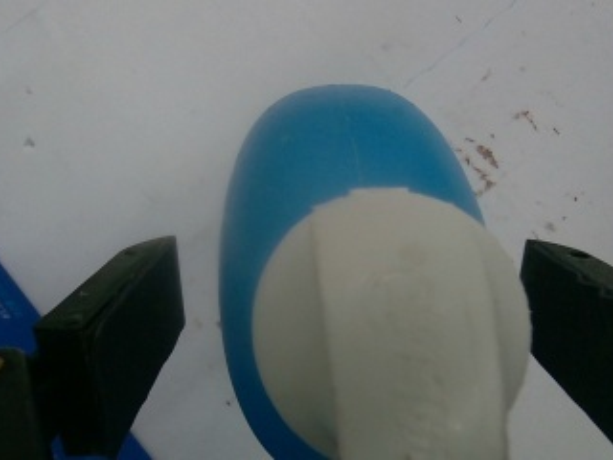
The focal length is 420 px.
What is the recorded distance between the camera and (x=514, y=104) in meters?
0.245

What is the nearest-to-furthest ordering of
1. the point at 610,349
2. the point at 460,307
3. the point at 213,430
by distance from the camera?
the point at 460,307 → the point at 610,349 → the point at 213,430

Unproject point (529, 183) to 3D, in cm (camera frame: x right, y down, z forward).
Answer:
(13.0, -2.7, 24.1)

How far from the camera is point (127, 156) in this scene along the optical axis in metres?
0.241

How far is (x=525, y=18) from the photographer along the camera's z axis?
0.249m

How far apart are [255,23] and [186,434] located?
0.240 m

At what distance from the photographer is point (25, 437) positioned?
0.048 meters

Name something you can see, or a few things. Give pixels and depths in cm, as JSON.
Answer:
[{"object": "white cap", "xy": [397, 317], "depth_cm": 4.0}]

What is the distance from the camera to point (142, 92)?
24.4 centimetres

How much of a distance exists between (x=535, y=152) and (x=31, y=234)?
0.296 m

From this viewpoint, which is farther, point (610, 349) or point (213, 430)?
point (213, 430)

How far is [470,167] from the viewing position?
0.791 ft

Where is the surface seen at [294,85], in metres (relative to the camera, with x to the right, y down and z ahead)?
(-0.007, -0.085, 0.245)

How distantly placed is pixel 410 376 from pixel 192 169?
0.221 m

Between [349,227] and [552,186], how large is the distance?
9.44 inches

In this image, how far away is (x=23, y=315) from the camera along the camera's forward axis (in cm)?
21.8

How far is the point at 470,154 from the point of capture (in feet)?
0.794

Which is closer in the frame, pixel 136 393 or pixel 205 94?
pixel 136 393
